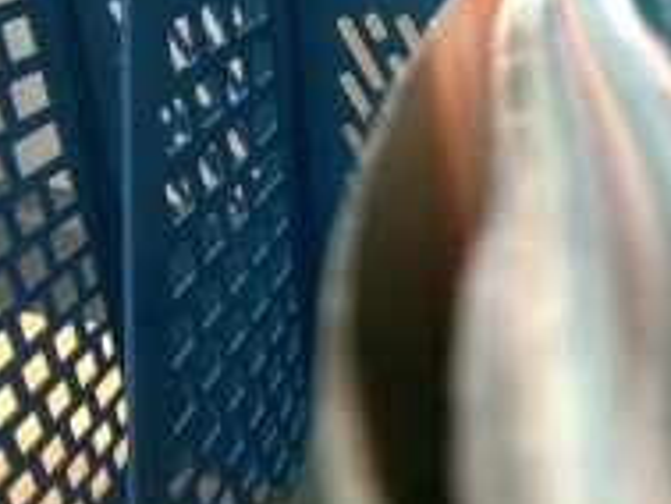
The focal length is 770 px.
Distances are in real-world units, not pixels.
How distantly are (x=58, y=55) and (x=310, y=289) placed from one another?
0.121m

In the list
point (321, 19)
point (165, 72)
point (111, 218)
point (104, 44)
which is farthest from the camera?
point (111, 218)

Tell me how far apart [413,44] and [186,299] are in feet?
0.363

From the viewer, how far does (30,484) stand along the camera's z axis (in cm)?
31.2

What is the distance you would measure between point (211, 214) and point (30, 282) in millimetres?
96

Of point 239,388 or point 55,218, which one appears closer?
point 239,388

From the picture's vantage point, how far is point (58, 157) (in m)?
0.297

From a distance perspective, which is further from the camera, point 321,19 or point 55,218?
point 55,218

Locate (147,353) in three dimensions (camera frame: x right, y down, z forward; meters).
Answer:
(-0.046, 0.025, 0.206)

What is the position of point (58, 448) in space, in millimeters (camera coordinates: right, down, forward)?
(-105, 77, 329)

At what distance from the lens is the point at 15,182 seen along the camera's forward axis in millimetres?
281

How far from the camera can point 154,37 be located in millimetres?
190

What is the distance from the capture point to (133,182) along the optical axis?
0.625 feet

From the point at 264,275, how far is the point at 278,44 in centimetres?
7.7

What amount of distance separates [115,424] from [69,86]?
14.7 cm

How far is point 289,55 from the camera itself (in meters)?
0.265

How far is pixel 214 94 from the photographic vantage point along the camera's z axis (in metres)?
0.224

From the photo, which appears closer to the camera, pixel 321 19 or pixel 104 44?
pixel 321 19

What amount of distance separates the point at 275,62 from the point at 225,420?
0.380 ft

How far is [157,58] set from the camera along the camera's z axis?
19.3 centimetres

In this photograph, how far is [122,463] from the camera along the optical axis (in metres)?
0.365

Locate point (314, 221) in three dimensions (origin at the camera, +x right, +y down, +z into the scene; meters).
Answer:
(-0.007, -0.012, 0.301)

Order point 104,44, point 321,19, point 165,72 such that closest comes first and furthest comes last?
point 165,72
point 321,19
point 104,44
